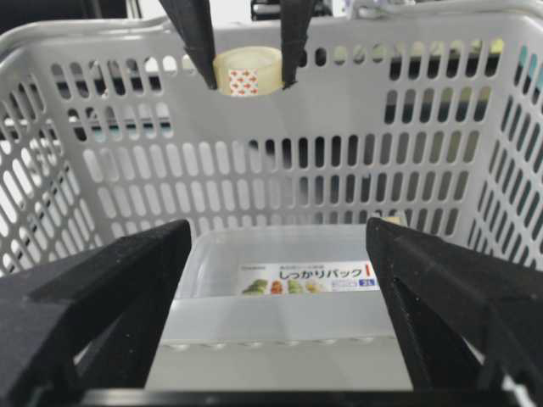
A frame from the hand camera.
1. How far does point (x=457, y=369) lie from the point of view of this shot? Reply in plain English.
I'd say 11.6 cm.
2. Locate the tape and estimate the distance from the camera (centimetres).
(x=247, y=69), 22.9 cm
